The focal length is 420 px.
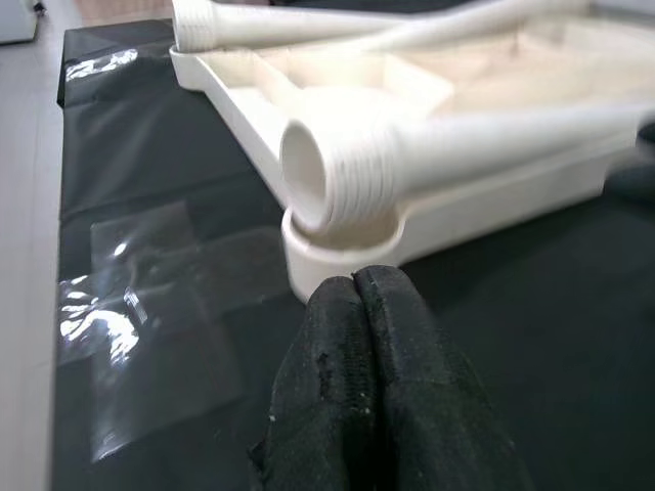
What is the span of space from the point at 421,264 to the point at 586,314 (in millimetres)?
88

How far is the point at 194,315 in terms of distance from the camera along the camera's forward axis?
0.226 m

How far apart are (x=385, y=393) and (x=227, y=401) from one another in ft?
0.489

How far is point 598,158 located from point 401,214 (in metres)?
0.137

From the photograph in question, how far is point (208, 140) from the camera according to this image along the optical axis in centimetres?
35.6

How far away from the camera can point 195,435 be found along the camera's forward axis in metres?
0.180

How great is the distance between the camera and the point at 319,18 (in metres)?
0.427

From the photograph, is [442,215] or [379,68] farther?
[379,68]

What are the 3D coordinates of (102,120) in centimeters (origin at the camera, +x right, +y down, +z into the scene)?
(-22.1, -12.5, 40.4)

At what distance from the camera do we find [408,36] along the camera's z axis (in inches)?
17.04

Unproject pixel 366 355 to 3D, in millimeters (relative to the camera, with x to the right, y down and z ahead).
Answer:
(6, 17, 65)

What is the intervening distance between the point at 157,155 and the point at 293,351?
0.323 metres

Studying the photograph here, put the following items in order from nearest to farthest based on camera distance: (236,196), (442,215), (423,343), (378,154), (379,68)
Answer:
(423,343), (378,154), (442,215), (236,196), (379,68)

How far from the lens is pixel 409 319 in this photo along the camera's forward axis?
71mm

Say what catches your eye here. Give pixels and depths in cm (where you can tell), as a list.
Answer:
- black worktop [543,327]
- white leg [429,152]: 17.4 cm

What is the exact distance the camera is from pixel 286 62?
0.409 metres

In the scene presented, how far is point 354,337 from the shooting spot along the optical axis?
0.221 feet

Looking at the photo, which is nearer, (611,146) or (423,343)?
(423,343)
